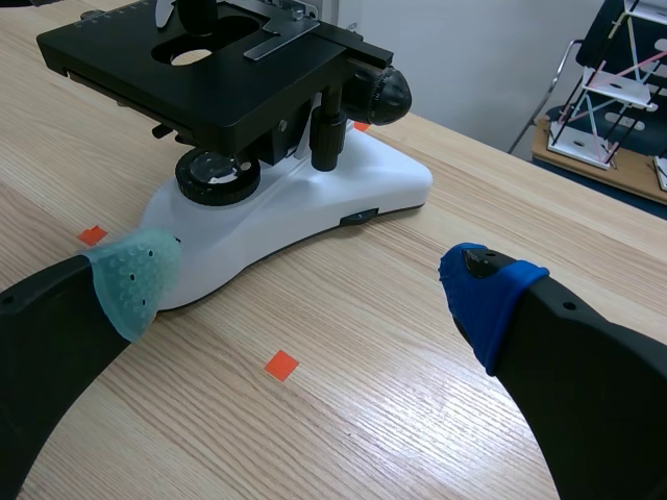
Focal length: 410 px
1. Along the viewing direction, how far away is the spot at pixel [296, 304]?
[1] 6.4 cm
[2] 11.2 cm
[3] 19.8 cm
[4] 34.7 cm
4
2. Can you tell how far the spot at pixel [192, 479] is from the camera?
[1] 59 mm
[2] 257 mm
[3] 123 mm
2
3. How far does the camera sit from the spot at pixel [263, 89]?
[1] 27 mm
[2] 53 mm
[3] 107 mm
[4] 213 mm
4
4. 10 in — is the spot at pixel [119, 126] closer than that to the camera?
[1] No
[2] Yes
1
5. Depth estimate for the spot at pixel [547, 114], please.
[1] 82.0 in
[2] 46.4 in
2
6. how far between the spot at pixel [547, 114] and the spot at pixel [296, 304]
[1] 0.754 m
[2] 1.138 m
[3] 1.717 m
2
